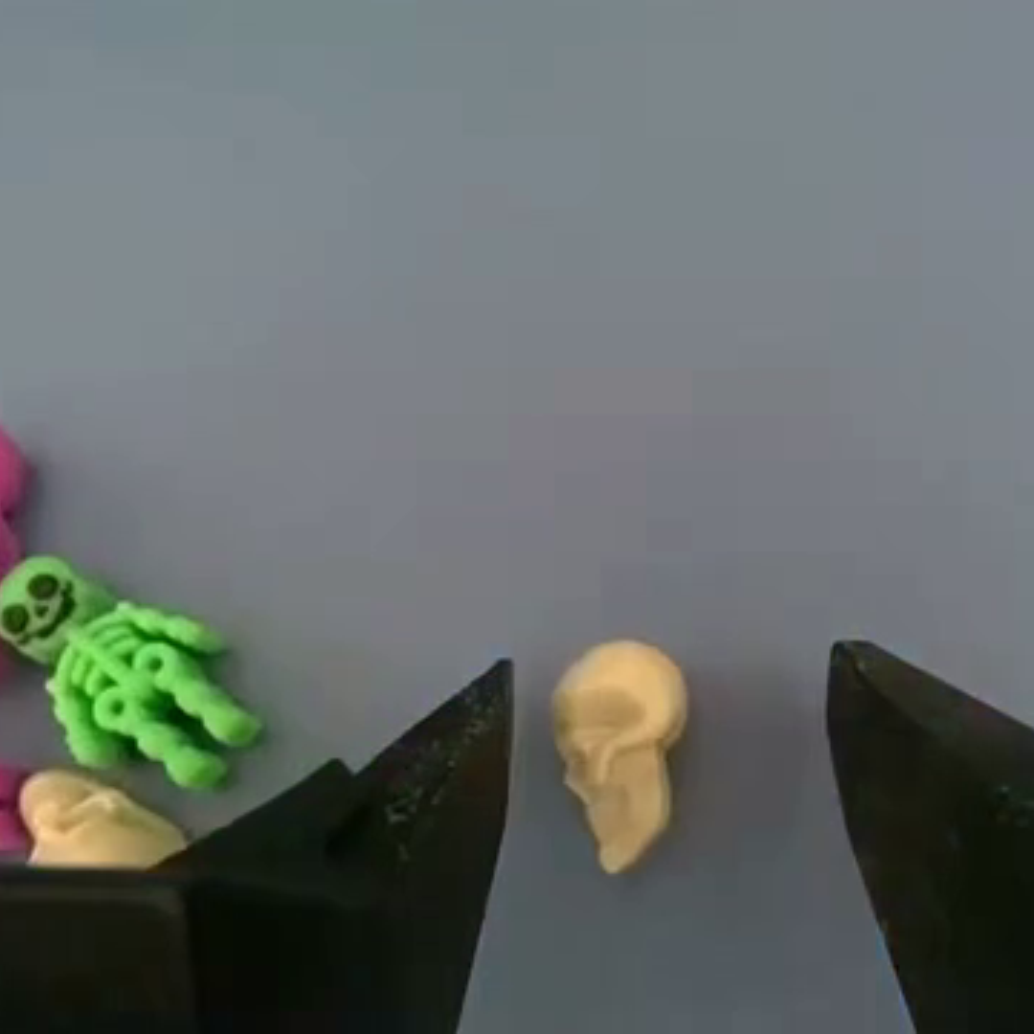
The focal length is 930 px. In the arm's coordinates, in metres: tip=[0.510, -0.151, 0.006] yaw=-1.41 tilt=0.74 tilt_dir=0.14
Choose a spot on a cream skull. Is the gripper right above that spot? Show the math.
Cream skull: at (618, 736)
Where the gripper would land: (648, 688)
Gap right in the image ≈ -0.004 m
Gap up in the image ≈ -0.006 m
Image right, in the arm's axes = (cos(yaw), sin(yaw)) = (cos(-1.41), sin(-1.41)) = (0.160, -0.987)
Image up, in the arm's axes = (-sin(yaw), cos(yaw)) = (0.987, 0.160)
Move = gap right · image right + gap up · image up = -0.004 · (0.160, -0.987) + (-0.006) · (0.987, 0.160) = (-0.007, 0.003) m
New position = tip + move = (0.510, -0.151) + (-0.007, 0.003) = (0.503, -0.148) m
Distance to move = √((-0.007)² + 0.003²) = 0.008 m
Lined up (within 0.02 m)? 0.008 < 0.02, so yes
